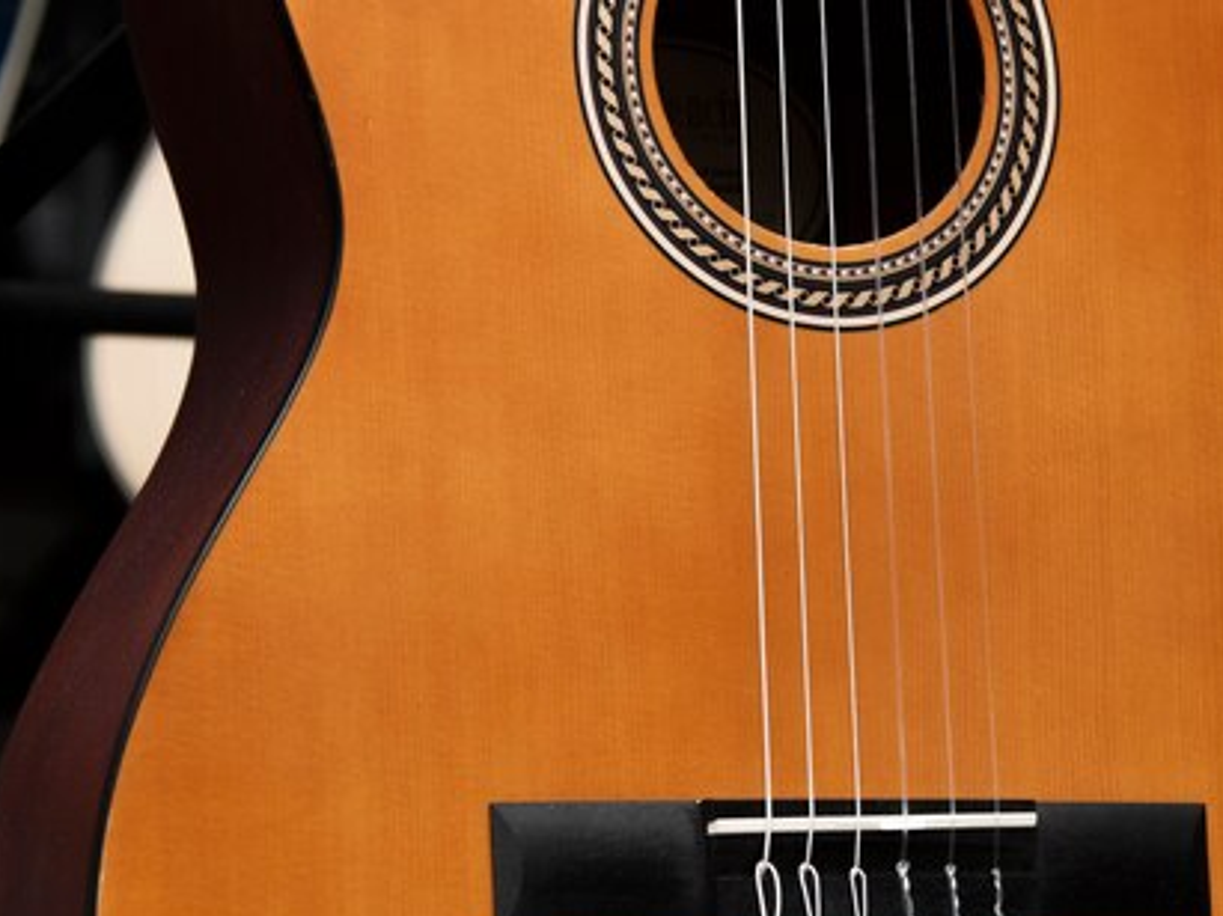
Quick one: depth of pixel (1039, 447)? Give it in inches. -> 37
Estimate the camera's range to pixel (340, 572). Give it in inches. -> 34
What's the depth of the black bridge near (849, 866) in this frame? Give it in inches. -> 35
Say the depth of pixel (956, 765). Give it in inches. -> 36
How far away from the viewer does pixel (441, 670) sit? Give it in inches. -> 34
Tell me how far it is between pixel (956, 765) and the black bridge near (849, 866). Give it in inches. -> 2
